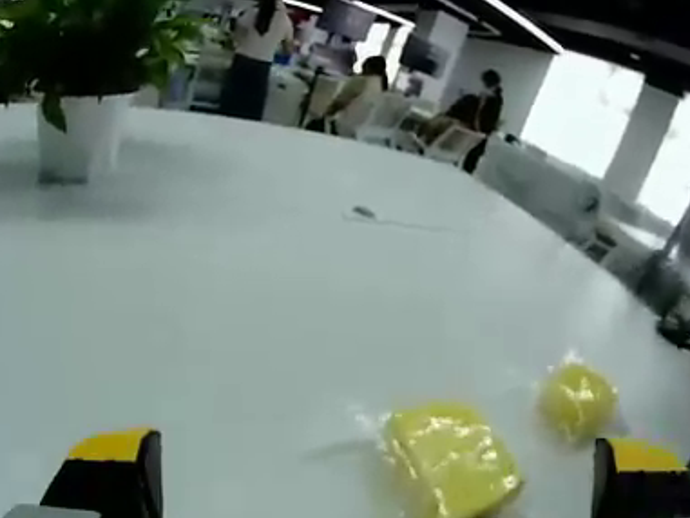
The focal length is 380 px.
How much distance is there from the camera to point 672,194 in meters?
3.277

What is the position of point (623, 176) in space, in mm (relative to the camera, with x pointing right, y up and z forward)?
(3517, 1066, 3859)

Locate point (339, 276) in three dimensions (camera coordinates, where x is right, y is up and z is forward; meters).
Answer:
(-0.006, -0.020, 0.441)

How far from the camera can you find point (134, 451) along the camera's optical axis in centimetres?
8.2

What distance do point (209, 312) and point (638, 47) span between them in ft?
16.508

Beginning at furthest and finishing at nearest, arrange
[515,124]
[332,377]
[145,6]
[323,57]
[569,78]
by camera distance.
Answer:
[515,124]
[569,78]
[323,57]
[145,6]
[332,377]

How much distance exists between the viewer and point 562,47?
4416 mm

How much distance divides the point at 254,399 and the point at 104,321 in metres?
0.141

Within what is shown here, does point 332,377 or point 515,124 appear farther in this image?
point 515,124

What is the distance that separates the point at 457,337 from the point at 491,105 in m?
3.453

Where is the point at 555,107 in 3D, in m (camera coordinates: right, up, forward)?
(3.035, 2.241, 4.703)

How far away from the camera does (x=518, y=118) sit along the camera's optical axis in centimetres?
516.5

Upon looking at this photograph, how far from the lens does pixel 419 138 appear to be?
124.20 inches

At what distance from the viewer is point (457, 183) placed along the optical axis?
3.620ft

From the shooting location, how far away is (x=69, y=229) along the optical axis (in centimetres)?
34.7

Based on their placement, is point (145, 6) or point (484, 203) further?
point (484, 203)

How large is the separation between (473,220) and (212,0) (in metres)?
6.566

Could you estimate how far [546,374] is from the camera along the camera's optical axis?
0.382 metres

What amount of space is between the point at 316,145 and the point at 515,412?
821 millimetres

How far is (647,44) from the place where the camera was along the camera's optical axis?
8.895ft

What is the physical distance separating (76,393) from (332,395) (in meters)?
0.192

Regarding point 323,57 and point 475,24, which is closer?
point 323,57

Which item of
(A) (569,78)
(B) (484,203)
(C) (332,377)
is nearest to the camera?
(C) (332,377)
